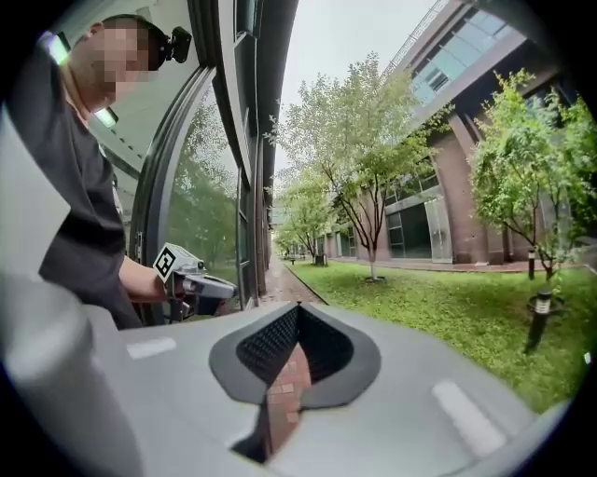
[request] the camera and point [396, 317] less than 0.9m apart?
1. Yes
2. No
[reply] 2
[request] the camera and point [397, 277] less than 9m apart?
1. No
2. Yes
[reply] 2
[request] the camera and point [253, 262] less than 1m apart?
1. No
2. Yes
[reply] 1
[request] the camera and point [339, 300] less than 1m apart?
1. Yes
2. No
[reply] 2
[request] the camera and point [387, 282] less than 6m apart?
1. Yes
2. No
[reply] 1
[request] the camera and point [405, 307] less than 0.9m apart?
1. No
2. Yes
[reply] 1
